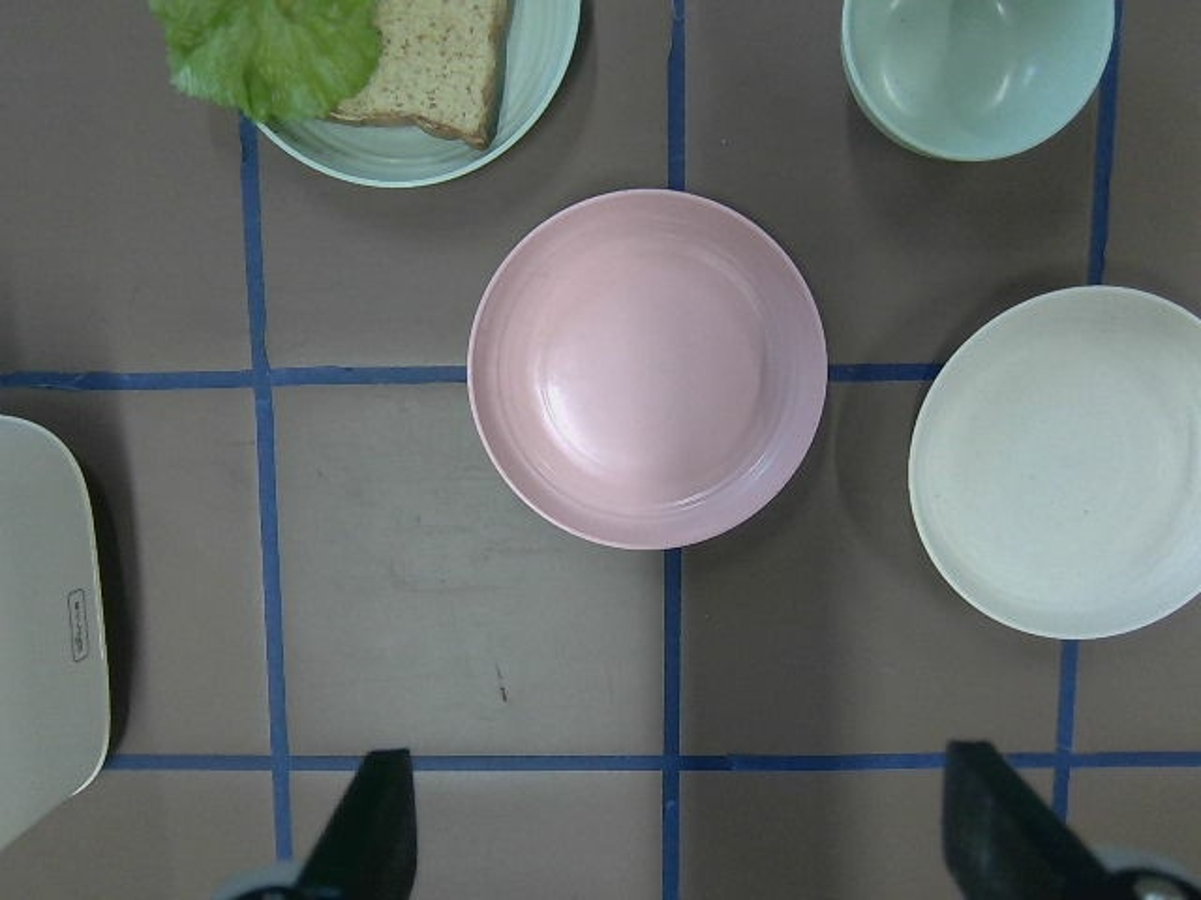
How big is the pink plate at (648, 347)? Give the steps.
Actual size ≈ 20.6 cm
Edge pixels: (646, 190), (646, 548)
Size in the image = 548 - 190 = 358 px
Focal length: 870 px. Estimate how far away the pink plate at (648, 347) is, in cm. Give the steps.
Distance from the camera = focal length · actual size / size in the image = 870 · 20.6 / 358 = 50.1 cm
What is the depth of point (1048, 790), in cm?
53.8
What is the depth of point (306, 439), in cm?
51.8
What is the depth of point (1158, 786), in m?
0.537
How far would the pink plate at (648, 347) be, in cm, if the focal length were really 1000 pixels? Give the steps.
Distance from the camera = focal length · actual size / size in the image = 1000 · 20.6 / 358 = 57.5 cm
